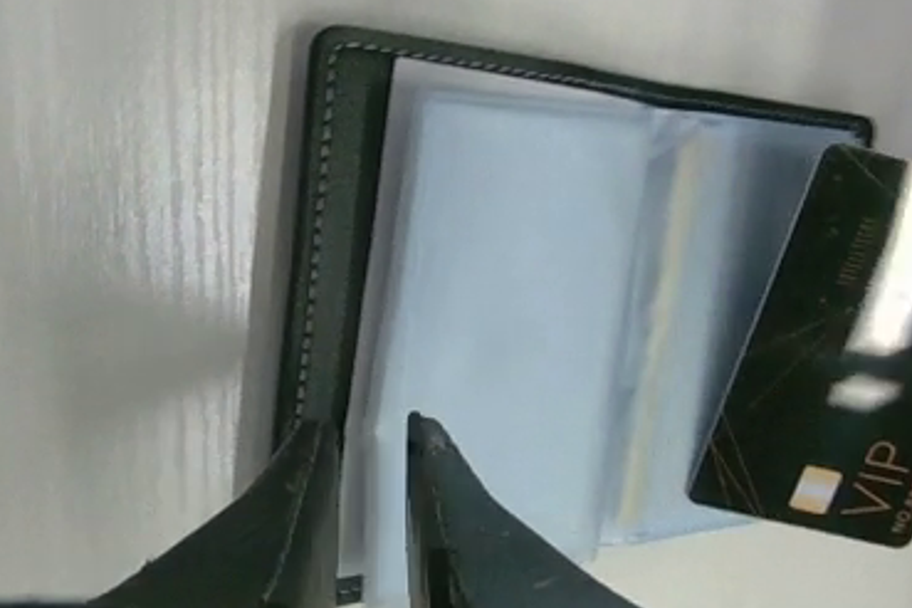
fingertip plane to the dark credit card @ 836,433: 4.0 cm
